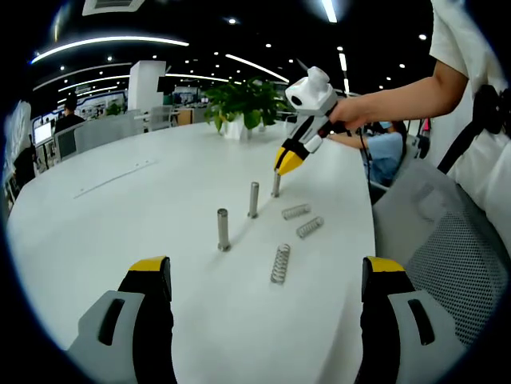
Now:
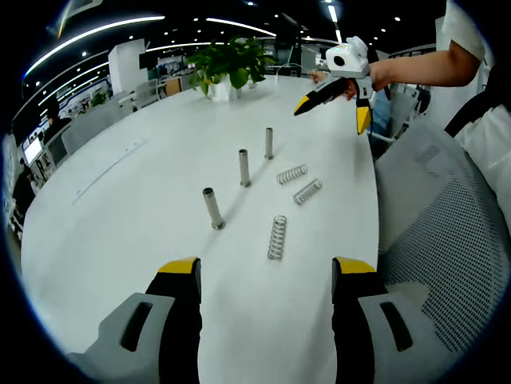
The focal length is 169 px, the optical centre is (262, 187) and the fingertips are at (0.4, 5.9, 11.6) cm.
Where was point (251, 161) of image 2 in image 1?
[260, 195]
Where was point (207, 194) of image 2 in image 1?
[220, 214]
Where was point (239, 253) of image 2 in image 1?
[242, 274]
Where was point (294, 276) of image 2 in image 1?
[295, 300]
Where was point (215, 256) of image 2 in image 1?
[219, 274]
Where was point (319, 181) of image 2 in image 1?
[321, 218]
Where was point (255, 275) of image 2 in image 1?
[258, 295]
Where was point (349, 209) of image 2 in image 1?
[347, 245]
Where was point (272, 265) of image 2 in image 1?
[275, 288]
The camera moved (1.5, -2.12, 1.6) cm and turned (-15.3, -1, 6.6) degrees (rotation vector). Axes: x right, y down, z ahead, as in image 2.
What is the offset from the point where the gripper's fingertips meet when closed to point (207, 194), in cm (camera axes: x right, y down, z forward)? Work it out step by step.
In image 1: (220, 214)
Lens distortion: small
Corrected for the turn = (220, 214) rotated by (15.3, 1, -6.6) degrees = (224, 173)
Disparity in y = 173 - 194 = -21 px
Pixels from centre = 173 - 187 = -14 px
Depth = (focal length * move down - pixels from centre * move ahead) / disparity = (169 * (-2.12) - (-14) * 1.6) / (-21) = (-358.28 - (-22.4)) / (-21) = -335.88 / (-21) = 16.0 cm
Right of the camera ≈ -5.4 cm
Down from the camera ≈ 0.7 cm
From the fingertips = (right, down, depth) - fingertips = (-5.4, 0.7, 16.0) - (0.4, 5.9, 11.6) = (-5.8, -5.2, 4.4) cm
Between the fingers? no
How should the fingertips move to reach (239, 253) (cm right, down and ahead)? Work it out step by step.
In image 1: (242, 274)
Lens distortion: too large to triangulate
Depth by eye ≈ 17.4 cm
Right of the camera ≈ -2.5 cm
Down from the camera ≈ 7.2 cm
From the fingertips = (right, down, depth) - fingertips = (-2.5, 7.2, 17.4) - (0.4, 5.9, 11.6) = (-2.9, 1.3, 5.8) cm
Between the fingers? no
